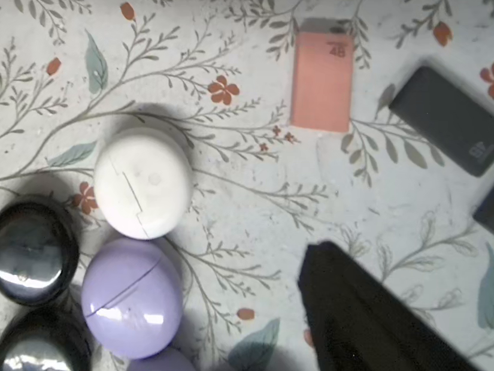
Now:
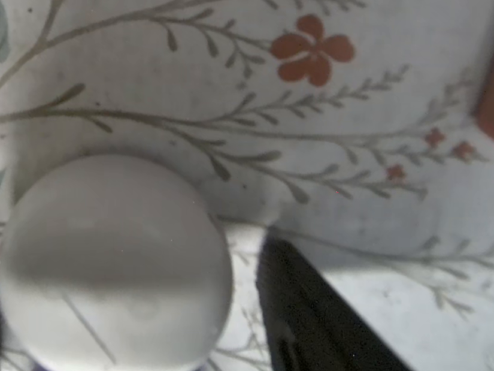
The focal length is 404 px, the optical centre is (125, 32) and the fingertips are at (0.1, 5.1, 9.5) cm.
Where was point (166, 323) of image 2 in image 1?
[164, 188]
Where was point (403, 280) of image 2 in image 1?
[277, 208]
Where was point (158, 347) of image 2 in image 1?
[160, 203]
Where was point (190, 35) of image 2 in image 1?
[177, 81]
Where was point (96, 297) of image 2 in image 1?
[136, 173]
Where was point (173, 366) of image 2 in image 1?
[166, 214]
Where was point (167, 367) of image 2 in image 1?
[164, 215]
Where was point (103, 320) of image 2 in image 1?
[138, 186]
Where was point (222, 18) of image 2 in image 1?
[189, 75]
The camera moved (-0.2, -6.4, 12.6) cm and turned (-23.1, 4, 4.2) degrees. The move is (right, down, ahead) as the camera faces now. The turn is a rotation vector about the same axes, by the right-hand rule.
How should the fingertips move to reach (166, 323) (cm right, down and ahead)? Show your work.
Match in image 1: (164, 188)
Lens distortion: small
With the camera's turn undone = (164, 188) rotated by (23.1, -4, -4.2) degrees = (138, 16)
Shift in y = 16 - 323 = -307 px
Pixels from centre = 16 - 32 = -16 px
Depth = (focal length · move down - pixels from centre · move ahead) / shift = (404 · (-6.4) - (-16) · 12.6) / (-307) = (-2585.6 - (-201.6)) / (-307) = -2384 / (-307) = 7.8 cm
Right of the camera ≈ 0.8 cm
Down from the camera ≈ 5.2 cm
Offset = (right, down, depth) - fingertips = (0.8, 5.2, 7.8) - (0.1, 5.1, 9.5) = (0.7, 0.1, -1.7) cm
Between the fingers? yes
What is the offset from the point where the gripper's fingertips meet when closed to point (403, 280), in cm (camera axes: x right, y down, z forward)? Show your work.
Match in image 1: (277, 208)
Lens distortion: small
With the camera's turn undone = (277, 208) rotated by (23.1, -4, -4.2) degrees = (240, 24)
Shift in y = 24 - 280 = -256 px
Pixels from centre = 24 - 32 = -8 px
Depth = (focal length · move down - pixels from centre · move ahead) / shift = (404 · (-6.4) - (-8) · 12.6) / (-256) = (-2585.6 - (-100.8)) / (-256) = -2484.8 / (-256) = 9.7 cm
Right of the camera ≈ 6.7 cm
Down from the camera ≈ 5.6 cm
Offset = (right, down, depth) - fingertips = (6.7, 5.6, 9.7) - (0.1, 5.1, 9.5) = (6.6, 0.5, 0.2) cm
Between the fingers? no
